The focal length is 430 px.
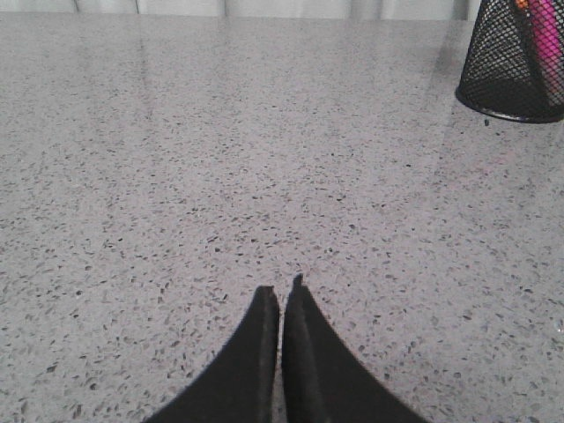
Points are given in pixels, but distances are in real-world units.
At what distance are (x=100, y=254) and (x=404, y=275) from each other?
13.3cm

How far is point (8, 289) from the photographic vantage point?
176 mm

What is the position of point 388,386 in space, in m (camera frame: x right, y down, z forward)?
(0.035, 0.064, 0.146)

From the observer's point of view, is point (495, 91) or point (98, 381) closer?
point (98, 381)

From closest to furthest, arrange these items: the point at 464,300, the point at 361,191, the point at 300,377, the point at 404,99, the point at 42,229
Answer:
the point at 300,377
the point at 464,300
the point at 42,229
the point at 361,191
the point at 404,99

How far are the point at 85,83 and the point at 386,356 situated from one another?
0.316 meters

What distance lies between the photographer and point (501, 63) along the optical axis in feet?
1.025

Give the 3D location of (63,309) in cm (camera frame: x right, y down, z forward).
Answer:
(-8.4, 4.4, 16.8)

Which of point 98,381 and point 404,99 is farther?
point 404,99

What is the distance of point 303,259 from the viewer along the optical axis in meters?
0.194

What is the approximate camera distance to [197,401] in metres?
0.065

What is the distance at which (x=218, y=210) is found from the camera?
222mm

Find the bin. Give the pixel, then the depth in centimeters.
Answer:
[511,62], 30.8 centimeters

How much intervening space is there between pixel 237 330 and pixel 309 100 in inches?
10.73

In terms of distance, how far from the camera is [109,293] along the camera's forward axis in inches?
6.90

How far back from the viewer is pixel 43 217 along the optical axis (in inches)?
8.41

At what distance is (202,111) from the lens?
31.7 cm

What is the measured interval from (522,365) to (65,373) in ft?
0.514
